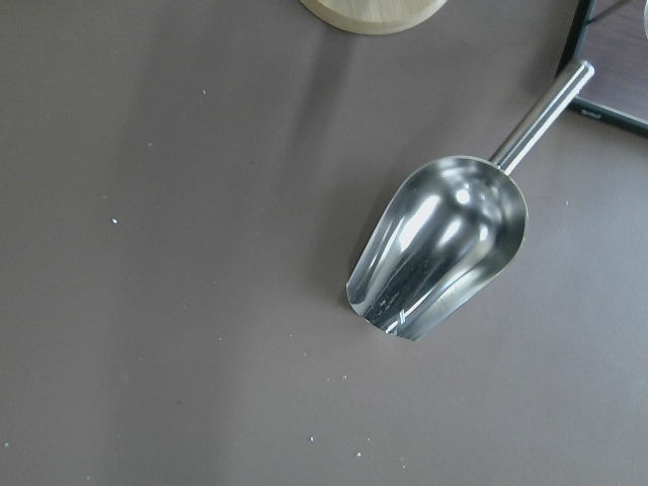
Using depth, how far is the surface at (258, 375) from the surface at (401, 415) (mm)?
I'd say 118 mm.
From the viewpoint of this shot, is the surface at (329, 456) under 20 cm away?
Nope.
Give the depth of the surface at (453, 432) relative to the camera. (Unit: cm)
It's about 37.7 cm away.
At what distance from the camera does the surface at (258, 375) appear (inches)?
It's 14.3 in away.
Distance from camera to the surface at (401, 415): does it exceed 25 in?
Nope.
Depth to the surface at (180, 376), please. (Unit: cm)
36.0 cm or so.
